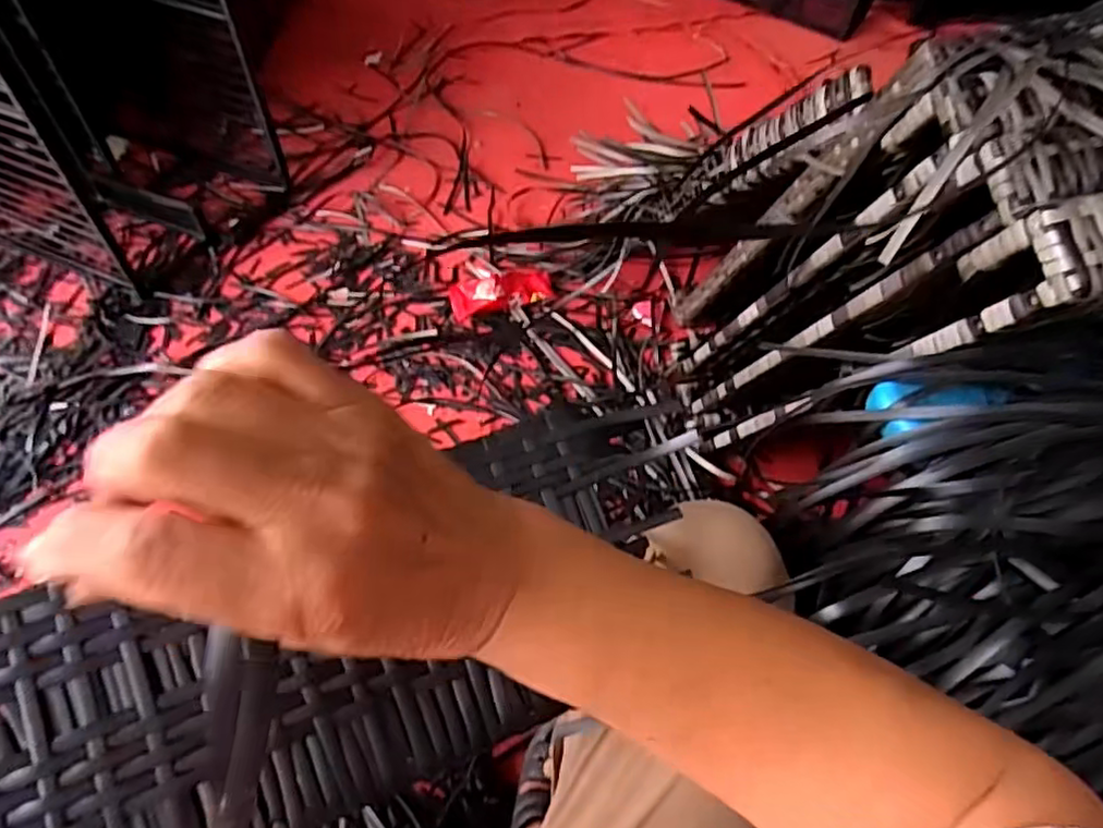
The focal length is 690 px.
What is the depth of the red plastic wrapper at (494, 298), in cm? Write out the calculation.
Edges: (450, 305), (547, 276)
True size ≈ 18.4 cm
Size in pixels = √((547 - 450)² + (305 - 276)²) = 101 px
Distance from the camera = focal length · true size / size in pixels = 690 · 18.4 / 101 = 125.7 cm
